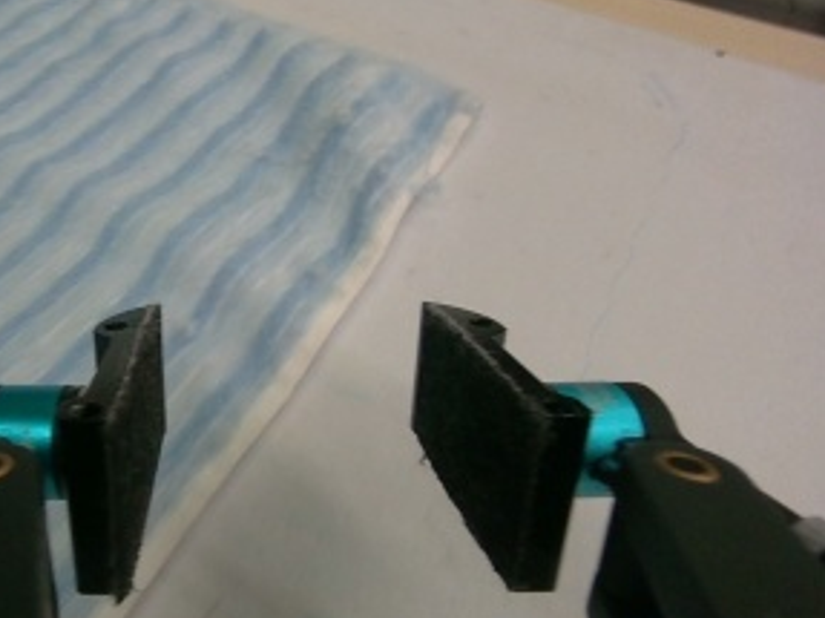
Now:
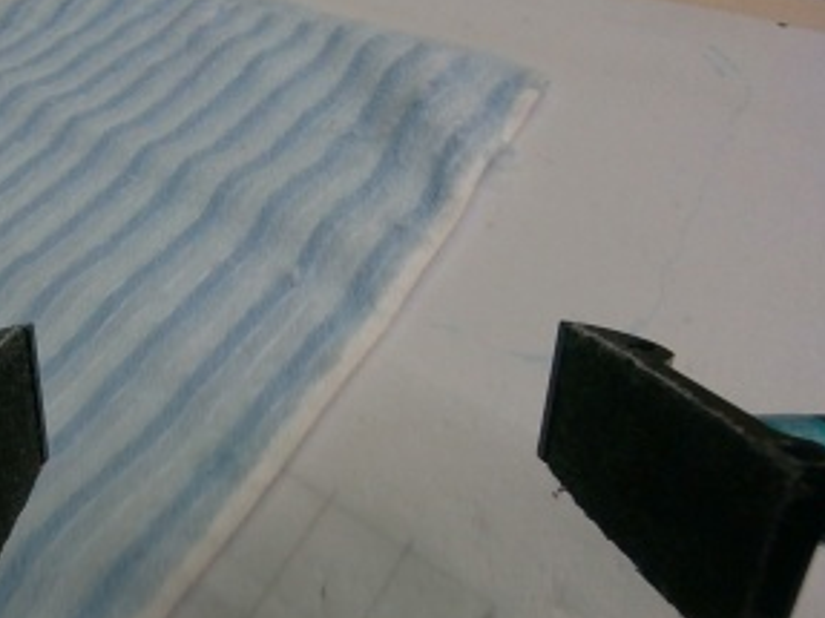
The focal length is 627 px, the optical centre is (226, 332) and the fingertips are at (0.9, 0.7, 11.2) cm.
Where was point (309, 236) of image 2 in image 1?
[209, 283]
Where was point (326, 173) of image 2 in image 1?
[234, 205]
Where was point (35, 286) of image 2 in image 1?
out of view
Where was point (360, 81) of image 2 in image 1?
[280, 96]
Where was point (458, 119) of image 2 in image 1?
[382, 147]
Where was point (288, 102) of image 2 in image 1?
[200, 116]
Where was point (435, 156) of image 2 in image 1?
[355, 190]
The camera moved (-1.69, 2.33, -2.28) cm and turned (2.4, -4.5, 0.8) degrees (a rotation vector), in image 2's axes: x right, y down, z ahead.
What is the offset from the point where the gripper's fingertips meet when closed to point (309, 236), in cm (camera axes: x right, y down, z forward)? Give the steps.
In image 1: (209, 283)
Lens distortion: small
Without the rotation = (209, 283) rotated by (-2.4, 4.5, -0.8) degrees = (258, 309)
Disparity in y = 309 - 236 = 73 px
Pixels from centre = 309 - 332 = -23 px
Depth = (focal length * move down - pixels from centre * move ahead) / disparity = (627 * 2.33 - (-23) * (-2.28)) / 73 = (1460.91 - 52.44) / 73 = 1408.47 / 73 = 19.3 cm
Right of the camera = (x - centre x) * depth / focal length = (309 - 226) * 19.3 / 627 = 2.6 cm
Down from the camera = (y - centre y) * depth / focal length = (236 - 332) * 19.3 / 627 = -3.0 cm
Offset = (right, down, depth) - fingertips = (2.6, -3.0, 19.3) - (0.9, 0.7, 11.2) = (1.7, -3.7, 8.1) cm
Between the fingers? no
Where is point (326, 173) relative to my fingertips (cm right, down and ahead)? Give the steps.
In image 1: (234, 205)
Lens distortion: small
Without the rotation = (234, 205) rotated by (-2.4, 4.5, -0.8) degrees = (282, 231)
Disparity in y = 231 - 173 = 58 px
Pixels from centre = 231 - 332 = -101 px
Depth = (focal length * move down - pixels from centre * move ahead) / disparity = (627 * 2.33 - (-101) * (-2.28)) / 58 = (1460.91 - 230.28) / 58 = 1230.63 / 58 = 21.2 cm
Right of the camera = (x - centre x) * depth / focal length = (326 - 226) * 21.2 / 627 = 3.4 cm
Down from the camera = (y - centre y) * depth / focal length = (173 - 332) * 21.2 / 627 = -5.4 cm
Offset = (right, down, depth) - fingertips = (3.4, -5.4, 21.2) - (0.9, 0.7, 11.2) = (2.5, -6.1, 10.0) cm
Between the fingers? no
